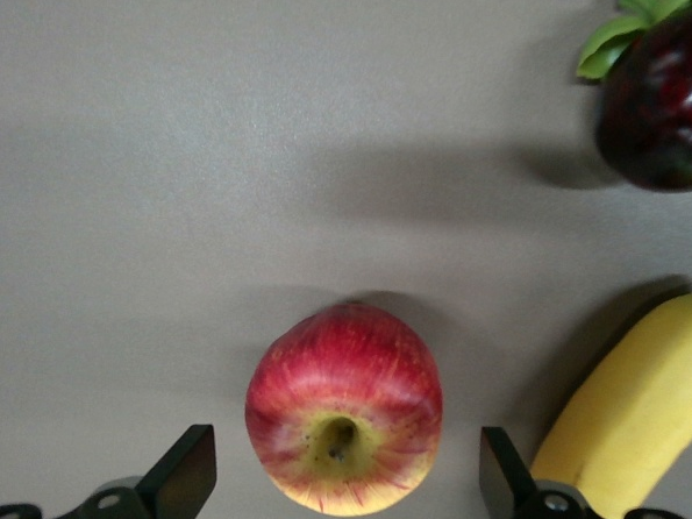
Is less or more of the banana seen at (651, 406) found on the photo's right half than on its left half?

More

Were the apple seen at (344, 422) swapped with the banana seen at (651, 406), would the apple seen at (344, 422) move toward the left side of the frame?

No

